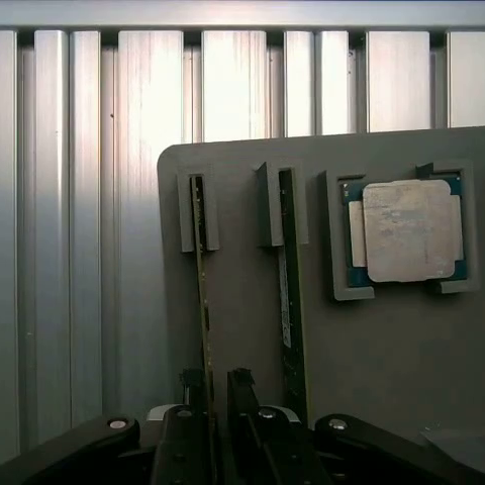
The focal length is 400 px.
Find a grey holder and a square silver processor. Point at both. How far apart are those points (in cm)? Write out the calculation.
Grey holder: at (373, 355), depth ≈ 18.2 cm
Square silver processor: at (409, 229), depth ≈ 16.9 cm
Gap in the image plane ≈ 5.8 cm
Depth gap = 18.2 - 16.9 = 1.3 cm
Distance = √(gap in the image plane² + depth gap²) = √(5.8² + 1.3²) = 5.9 cm
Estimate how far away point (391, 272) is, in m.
0.169
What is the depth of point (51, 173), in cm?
19.0
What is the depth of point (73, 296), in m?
0.189
